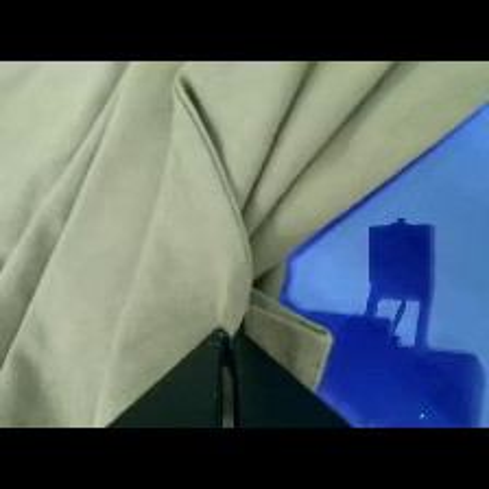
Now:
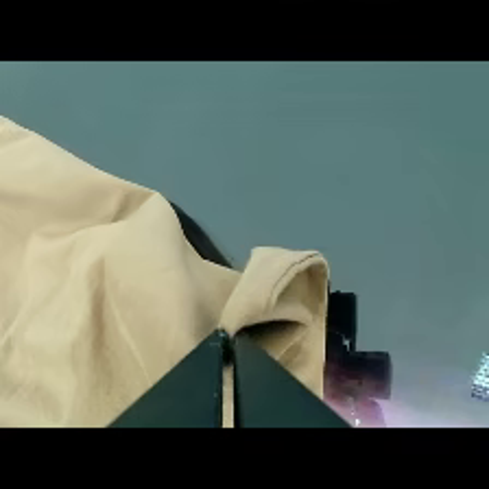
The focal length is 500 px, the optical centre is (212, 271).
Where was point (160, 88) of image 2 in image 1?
out of view
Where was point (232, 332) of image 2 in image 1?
moved
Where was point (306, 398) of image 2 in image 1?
on the gripper
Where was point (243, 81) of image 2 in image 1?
out of view
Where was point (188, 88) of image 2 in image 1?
out of view
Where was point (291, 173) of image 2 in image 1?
out of view
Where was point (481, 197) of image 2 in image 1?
out of view
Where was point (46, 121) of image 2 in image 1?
out of view
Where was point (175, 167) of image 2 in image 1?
out of view
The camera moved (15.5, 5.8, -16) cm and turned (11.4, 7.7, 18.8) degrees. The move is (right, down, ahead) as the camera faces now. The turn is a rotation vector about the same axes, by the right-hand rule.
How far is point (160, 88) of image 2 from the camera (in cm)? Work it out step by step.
In image 1: out of view, so can't triangulate
Estimated depth: about 32.8 cm
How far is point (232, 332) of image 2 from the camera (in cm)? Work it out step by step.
In image 1: it moved, so can't triangulate
Estimated depth: about 15.5 cm
